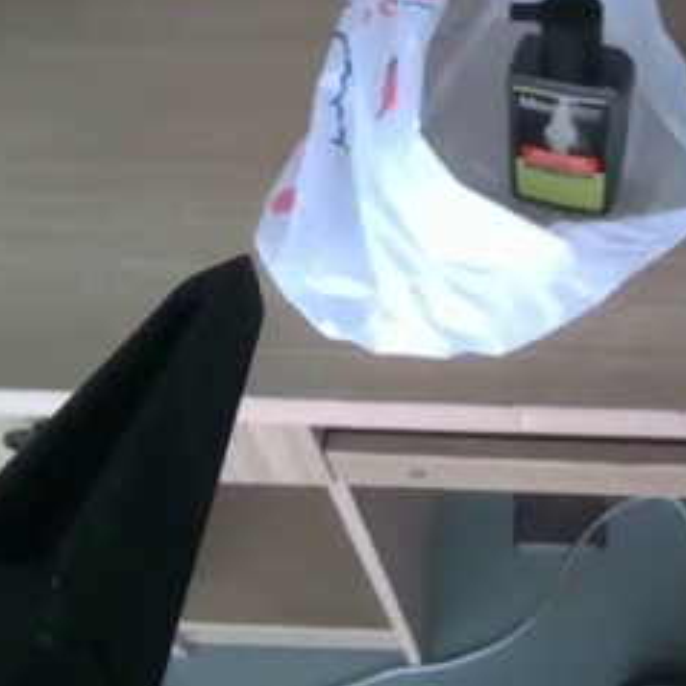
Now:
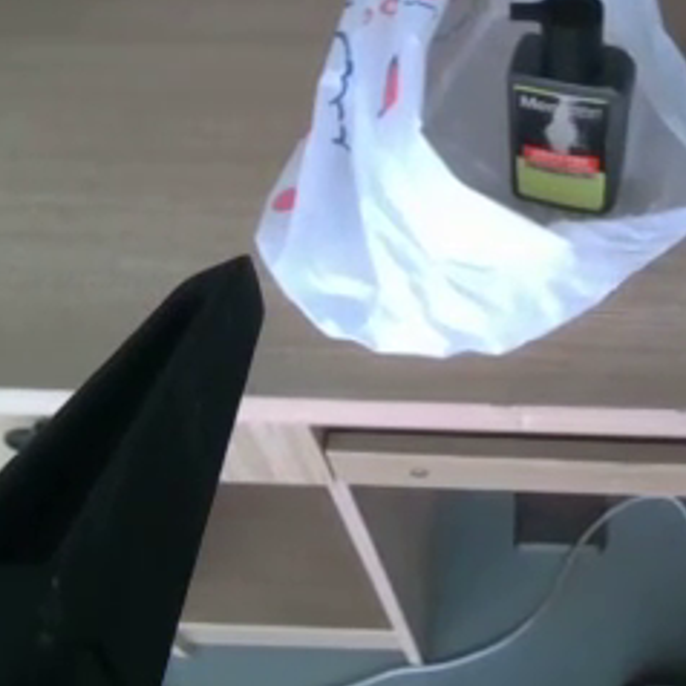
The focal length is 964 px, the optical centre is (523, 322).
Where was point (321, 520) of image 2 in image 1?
[320, 520]
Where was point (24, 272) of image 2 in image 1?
[23, 273]
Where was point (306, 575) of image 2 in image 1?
[306, 575]
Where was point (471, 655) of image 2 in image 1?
[470, 655]
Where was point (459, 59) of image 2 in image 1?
[458, 59]
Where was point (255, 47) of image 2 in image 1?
[254, 47]
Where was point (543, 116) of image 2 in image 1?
[542, 117]
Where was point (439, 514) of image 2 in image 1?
[438, 514]
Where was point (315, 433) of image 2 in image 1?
[315, 434]
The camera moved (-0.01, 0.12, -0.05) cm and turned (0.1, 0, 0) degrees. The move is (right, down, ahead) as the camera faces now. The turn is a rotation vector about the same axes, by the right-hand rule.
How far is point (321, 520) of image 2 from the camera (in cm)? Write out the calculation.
Match in image 1: (320, 520)
Lens distortion: small
Without the rotation = (320, 520) rotated by (-0.1, 0, 0) degrees = (320, 522)
Parallax in y = 522 − 520 = 2 px, too small to triangulate
Estimated depth ≈ 107.7 cm
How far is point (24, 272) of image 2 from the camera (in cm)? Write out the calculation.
Match in image 1: (23, 273)
Lens distortion: small
Without the rotation = (23, 273) rotated by (-0.1, 0, 0) degrees = (23, 275)
Parallax in y = 275 − 272 = 3 px, too small to triangulate
Estimated depth ≈ 53.1 cm
